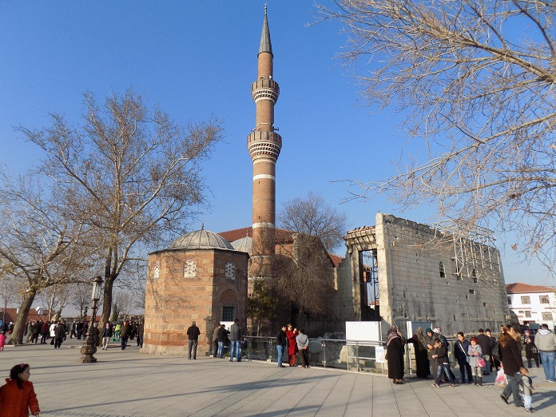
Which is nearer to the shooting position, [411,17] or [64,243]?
[411,17]

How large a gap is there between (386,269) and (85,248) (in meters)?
15.1

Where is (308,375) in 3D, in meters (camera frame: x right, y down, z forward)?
(0.82, 4.43, 10.12)

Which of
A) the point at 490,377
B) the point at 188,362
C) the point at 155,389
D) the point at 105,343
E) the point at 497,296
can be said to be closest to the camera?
the point at 155,389

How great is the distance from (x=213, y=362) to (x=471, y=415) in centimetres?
903

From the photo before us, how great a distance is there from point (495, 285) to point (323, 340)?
2486cm

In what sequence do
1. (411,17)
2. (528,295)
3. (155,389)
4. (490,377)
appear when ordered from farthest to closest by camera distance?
1. (528,295)
2. (490,377)
3. (155,389)
4. (411,17)

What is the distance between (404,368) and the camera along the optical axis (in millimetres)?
10193

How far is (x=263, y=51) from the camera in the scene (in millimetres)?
36349

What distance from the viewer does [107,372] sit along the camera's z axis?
34.5 feet

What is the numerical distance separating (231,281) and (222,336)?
314 cm

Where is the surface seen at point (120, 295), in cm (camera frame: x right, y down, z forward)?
(-2946, 1633, 7136)

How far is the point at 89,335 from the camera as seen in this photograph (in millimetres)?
12899

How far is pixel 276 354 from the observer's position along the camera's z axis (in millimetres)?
13236

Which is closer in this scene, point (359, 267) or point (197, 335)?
point (197, 335)

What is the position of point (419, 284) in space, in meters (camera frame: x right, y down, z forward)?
(8.32, 4.48, 22.35)

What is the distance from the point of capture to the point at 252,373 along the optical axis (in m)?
10.5

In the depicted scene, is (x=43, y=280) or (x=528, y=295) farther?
(x=528, y=295)

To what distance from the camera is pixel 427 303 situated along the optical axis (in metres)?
22.4

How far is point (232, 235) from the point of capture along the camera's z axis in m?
50.3

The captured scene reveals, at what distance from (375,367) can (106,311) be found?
13.4m

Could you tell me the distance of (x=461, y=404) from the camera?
6747 mm

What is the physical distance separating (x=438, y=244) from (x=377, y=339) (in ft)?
20.8
